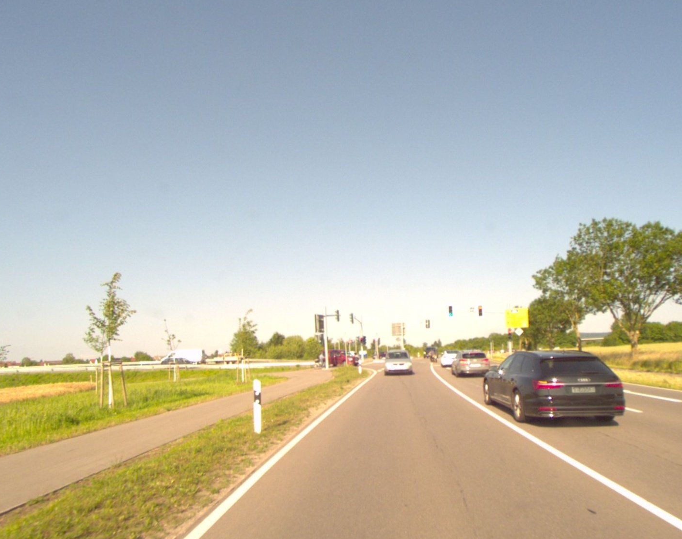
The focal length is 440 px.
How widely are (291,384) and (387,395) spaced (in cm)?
1140

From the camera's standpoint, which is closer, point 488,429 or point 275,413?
point 488,429

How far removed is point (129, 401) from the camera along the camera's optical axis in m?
17.5

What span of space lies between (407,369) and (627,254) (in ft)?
77.4

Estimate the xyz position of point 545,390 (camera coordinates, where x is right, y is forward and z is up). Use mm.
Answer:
(3521, 7064, -2059)

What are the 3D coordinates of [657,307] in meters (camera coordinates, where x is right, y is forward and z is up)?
(25.51, 33.59, -3.01)

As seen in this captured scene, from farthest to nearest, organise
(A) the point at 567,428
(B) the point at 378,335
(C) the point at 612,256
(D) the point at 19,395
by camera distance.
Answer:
(B) the point at 378,335, (C) the point at 612,256, (D) the point at 19,395, (A) the point at 567,428

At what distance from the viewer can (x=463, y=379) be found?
21.8 meters

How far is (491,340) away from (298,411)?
59.5 m

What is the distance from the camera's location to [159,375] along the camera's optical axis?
48622 mm

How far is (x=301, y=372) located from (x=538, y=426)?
33.1m

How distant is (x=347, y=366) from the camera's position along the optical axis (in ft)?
129

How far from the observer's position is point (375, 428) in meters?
8.97

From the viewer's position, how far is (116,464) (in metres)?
7.50

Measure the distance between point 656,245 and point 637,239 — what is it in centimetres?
203

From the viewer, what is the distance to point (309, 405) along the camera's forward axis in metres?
13.6

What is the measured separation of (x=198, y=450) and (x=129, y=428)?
218 inches

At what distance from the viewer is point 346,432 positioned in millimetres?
8623

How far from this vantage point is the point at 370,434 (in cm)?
832

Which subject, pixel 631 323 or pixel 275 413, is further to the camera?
pixel 631 323

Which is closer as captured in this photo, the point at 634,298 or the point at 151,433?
the point at 151,433

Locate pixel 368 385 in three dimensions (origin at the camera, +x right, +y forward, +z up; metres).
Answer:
(1.33, 20.13, -5.50)

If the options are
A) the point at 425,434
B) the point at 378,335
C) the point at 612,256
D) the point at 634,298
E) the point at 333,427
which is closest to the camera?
the point at 425,434
